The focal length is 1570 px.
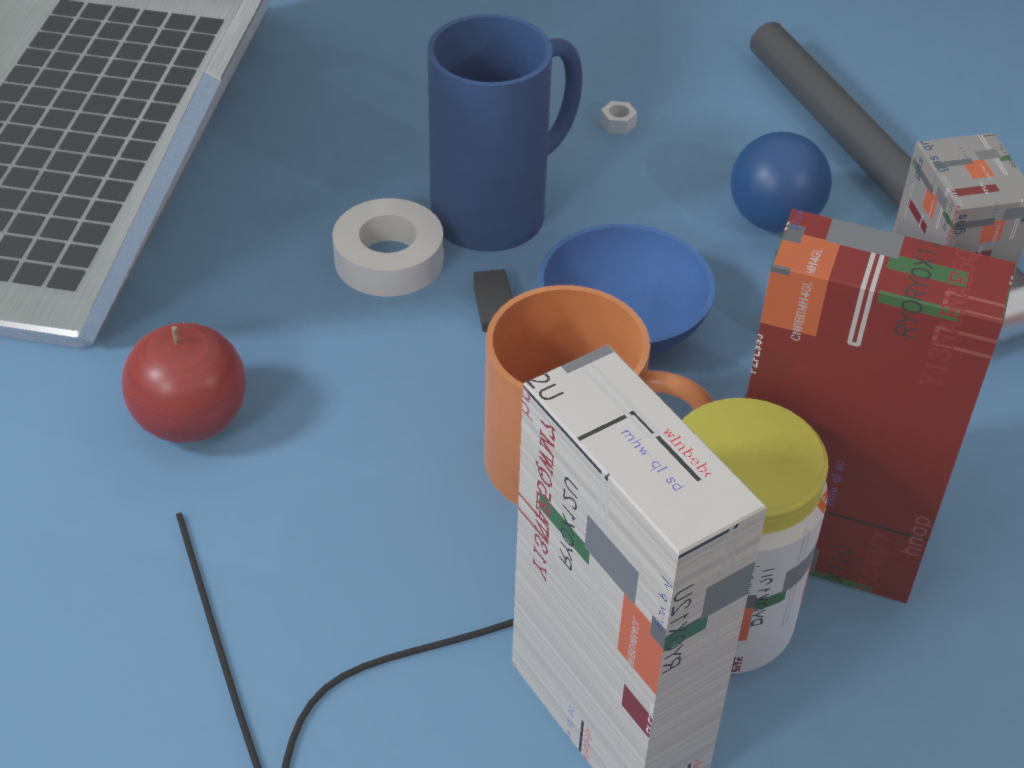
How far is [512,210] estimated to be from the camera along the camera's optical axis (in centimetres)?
86.8

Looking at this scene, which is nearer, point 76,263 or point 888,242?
point 888,242

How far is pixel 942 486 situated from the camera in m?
0.664

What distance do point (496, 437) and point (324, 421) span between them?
0.103 metres

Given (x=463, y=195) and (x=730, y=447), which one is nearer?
(x=730, y=447)

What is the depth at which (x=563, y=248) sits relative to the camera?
85.0 centimetres

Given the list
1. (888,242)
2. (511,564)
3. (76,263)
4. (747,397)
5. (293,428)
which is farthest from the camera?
(76,263)

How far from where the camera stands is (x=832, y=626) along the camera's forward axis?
28.12 inches

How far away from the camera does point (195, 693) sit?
682mm

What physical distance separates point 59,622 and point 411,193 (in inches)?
13.32

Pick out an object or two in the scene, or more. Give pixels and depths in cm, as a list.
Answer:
- nut [618, 117]: 95.9 cm

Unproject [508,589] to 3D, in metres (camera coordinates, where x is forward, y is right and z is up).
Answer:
(0.724, -0.002, -0.095)

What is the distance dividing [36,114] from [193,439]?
0.292 m

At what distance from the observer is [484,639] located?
705 mm

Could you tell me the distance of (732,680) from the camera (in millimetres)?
693

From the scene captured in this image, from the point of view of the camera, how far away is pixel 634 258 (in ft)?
2.838

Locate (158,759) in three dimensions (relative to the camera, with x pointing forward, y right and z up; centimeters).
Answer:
(66.0, -14.8, -15.8)

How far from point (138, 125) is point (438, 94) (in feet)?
0.709
